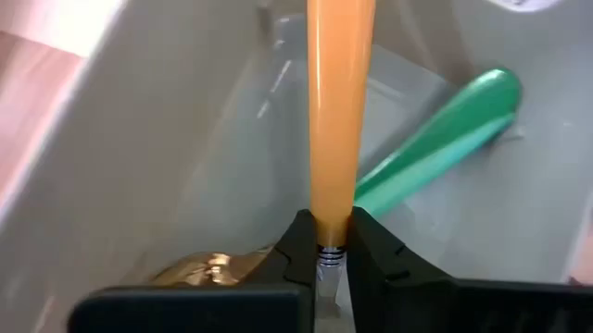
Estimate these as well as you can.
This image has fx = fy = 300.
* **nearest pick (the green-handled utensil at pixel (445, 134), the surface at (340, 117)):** surface at (340, 117)
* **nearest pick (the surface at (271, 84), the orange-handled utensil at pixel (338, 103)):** orange-handled utensil at pixel (338, 103)
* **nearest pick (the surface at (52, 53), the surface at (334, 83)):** surface at (334, 83)
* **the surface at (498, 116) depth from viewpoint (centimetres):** 14.0
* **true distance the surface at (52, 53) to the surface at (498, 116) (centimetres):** 20.8
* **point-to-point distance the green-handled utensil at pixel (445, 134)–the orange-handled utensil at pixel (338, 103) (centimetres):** 8.3
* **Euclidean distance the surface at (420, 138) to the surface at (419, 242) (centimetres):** 4.8
